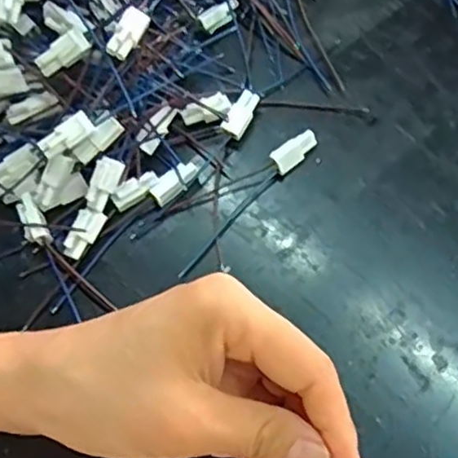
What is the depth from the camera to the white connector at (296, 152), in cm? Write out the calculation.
Edge pixels: (274, 165), (315, 135)
Real size across the line of sight ≈ 2.5 cm
Size in pixels = √((315 - 274)² + (165 - 135)²) = 51 px
Focal length ≈ 650 px
Distance = focal length × real size / size in pixels = 650 × 2.5 / 51 = 31.9 cm
